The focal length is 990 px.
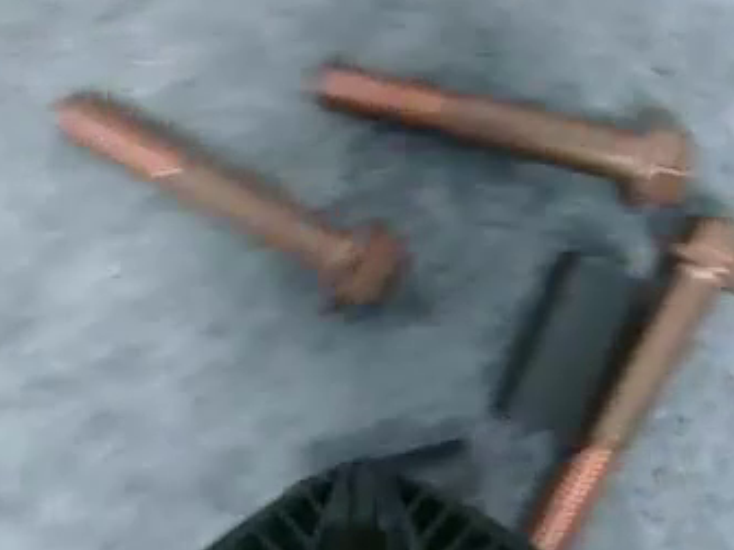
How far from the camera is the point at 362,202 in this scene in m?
0.202

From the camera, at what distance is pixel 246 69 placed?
207 millimetres

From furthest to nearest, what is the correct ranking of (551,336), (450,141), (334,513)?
(450,141), (551,336), (334,513)

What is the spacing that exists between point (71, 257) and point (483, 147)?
86 millimetres

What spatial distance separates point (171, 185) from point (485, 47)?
6.9 centimetres

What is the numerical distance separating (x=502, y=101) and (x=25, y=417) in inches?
4.48

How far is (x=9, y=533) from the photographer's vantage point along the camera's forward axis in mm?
200

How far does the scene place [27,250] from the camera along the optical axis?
206 millimetres

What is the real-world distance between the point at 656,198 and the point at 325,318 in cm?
6.9

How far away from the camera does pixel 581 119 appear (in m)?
0.192

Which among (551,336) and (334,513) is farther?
(551,336)

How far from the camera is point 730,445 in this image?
192 millimetres

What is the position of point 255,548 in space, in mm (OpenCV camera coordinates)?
(-13, 32, 114)

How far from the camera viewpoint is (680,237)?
0.188 m

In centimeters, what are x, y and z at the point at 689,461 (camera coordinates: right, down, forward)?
(6.4, 3.7, 19.3)

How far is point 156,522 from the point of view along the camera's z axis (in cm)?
19.8
